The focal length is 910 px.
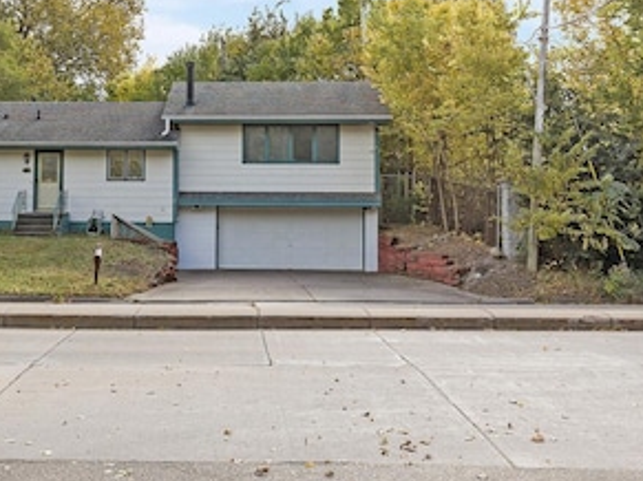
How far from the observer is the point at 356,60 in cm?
3880

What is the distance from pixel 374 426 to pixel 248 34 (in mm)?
45475

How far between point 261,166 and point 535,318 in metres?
14.0

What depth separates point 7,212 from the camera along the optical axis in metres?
26.8

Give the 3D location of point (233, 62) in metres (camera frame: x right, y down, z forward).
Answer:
(-4.88, -9.80, 49.25)

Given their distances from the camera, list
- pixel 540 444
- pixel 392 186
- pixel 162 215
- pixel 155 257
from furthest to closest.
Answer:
1. pixel 392 186
2. pixel 162 215
3. pixel 155 257
4. pixel 540 444

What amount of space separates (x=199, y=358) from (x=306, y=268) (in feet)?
57.7

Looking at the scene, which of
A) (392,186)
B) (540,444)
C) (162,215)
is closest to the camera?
(540,444)

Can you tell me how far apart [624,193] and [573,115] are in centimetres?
226

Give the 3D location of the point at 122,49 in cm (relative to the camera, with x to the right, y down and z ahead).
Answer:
(-1020, -982, 4523)

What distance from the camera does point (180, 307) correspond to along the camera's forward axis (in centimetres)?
1529

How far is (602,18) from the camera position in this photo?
21716mm

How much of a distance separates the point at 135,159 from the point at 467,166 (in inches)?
383

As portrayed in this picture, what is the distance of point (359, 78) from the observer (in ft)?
132

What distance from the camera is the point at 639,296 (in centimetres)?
1777

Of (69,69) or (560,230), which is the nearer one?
(560,230)

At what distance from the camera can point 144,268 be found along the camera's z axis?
68.6ft

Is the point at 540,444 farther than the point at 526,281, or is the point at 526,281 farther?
the point at 526,281

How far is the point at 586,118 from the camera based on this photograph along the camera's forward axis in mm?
20072

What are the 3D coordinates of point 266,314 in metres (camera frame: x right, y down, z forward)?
(-0.92, 1.19, 14.78)

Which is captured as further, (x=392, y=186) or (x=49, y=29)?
(x=49, y=29)

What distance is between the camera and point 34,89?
38924 millimetres

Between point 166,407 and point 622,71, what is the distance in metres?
14.5
